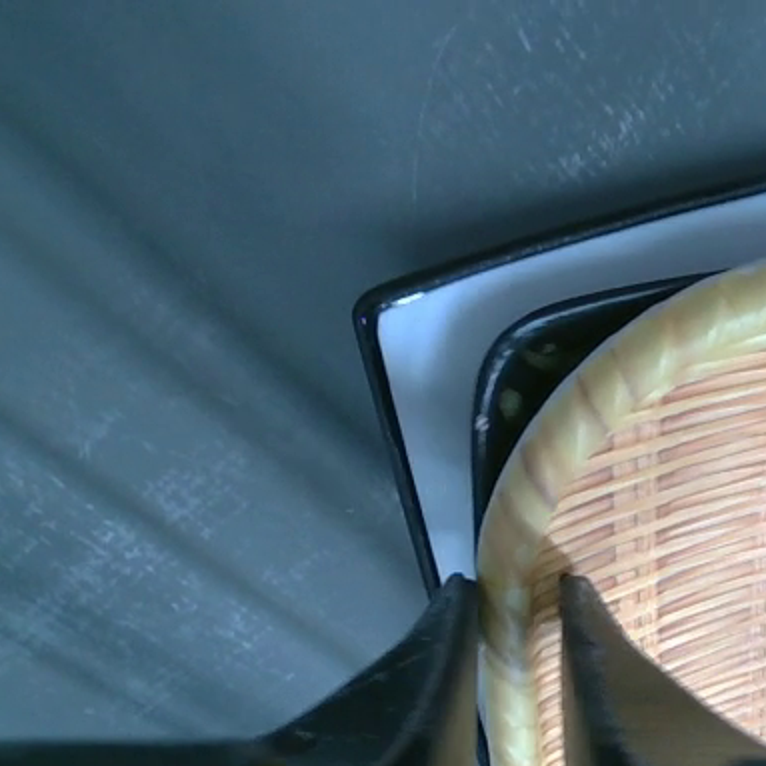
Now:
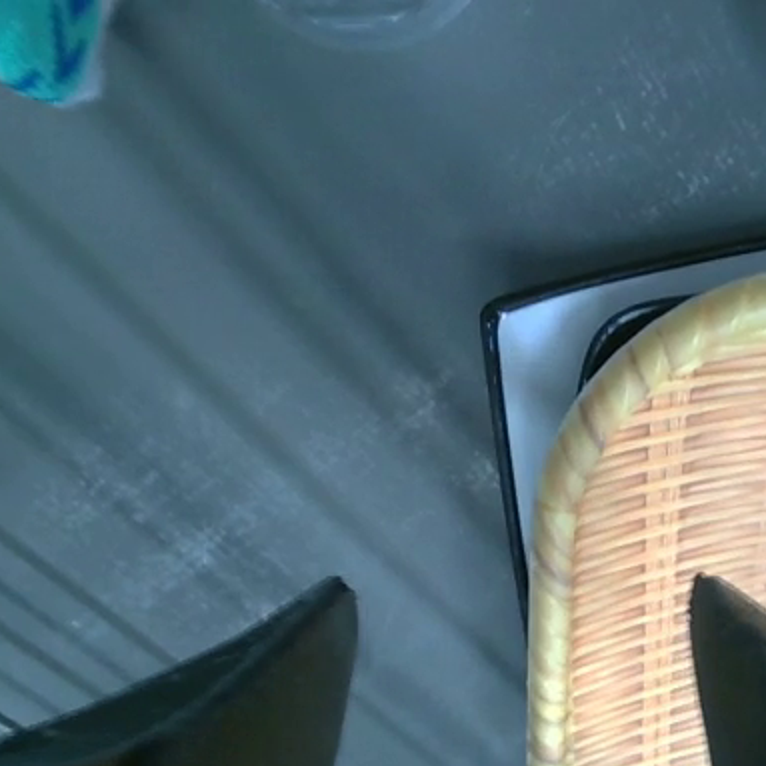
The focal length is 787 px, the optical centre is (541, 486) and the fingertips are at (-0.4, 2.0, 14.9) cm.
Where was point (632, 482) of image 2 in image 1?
[596, 537]
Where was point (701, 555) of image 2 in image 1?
[686, 605]
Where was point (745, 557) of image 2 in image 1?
[738, 599]
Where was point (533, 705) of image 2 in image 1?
out of view
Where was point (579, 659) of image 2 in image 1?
[549, 744]
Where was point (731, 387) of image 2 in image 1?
[710, 410]
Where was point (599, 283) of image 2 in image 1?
[510, 259]
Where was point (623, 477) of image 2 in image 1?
[584, 532]
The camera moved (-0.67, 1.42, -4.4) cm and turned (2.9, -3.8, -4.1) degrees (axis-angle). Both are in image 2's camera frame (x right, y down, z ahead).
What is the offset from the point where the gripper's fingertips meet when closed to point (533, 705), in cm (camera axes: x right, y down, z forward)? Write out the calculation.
In image 1: out of view, so can't triangulate
Depth by eye: about 20.1 cm
Right of the camera = (x - centre x) * depth / focal length = (533 - 541) * 20.1 / 787 = -0.2 cm
Down from the camera = (y - centre y) * depth / focal length = (705 - 486) * 20.1 / 787 = 5.6 cm
From the fingertips = (right, down, depth) - fingertips = (-0.2, 5.6, 20.1) - (-0.4, 2.0, 14.9) = (0.2, 3.6, 5.2) cm
Between the fingers? no
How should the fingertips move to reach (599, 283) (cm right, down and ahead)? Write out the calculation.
In image 1: (510, 259)
Lens distortion: small
With the camera's turn undone = (510, 259) rotated by (-2.9, 3.8, 4.1) degrees = (577, 302)
Parallax in x = 577 - 599 = -22 px
Pixels from centre = 577 - 541 = 36 px
Depth = (focal length * move right - pixels from centre * move ahead) / parallax = (787 * (-0.67) - 36 * (-4.4)) / (-22) = (-527.29 - (-158.4)) / (-22) = -368.89 / (-22) = 16.8 cm
Right of the camera = (x - centre x) * depth / focal length = (599 - 541) * 16.8 / 787 = 1.2 cm
Down from the camera = (y - centre y) * depth / focal length = (283 - 486) * 16.8 / 787 = -4.3 cm
From the fingertips = (right, down, depth) - fingertips = (1.2, -4.3, 16.8) - (-0.4, 2.0, 14.9) = (1.6, -6.3, 1.9) cm
Between the fingers? no
